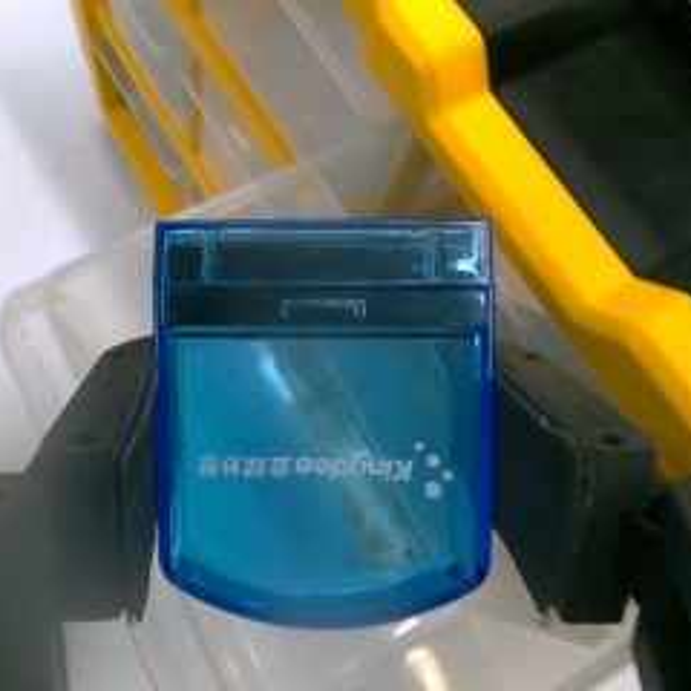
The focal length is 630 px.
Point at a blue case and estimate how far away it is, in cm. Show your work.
Location: (326, 315)
Edge pixels: (325, 223), (325, 626)
Apparent size = 626 - 223 = 403 px
Real size ≈ 5.4 cm
Distance from the camera = focal length * real size / apparent size = 630 * 5.4 / 403 = 8.4 cm
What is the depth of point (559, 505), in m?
0.073
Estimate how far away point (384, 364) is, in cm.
8.5
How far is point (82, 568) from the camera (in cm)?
7.3
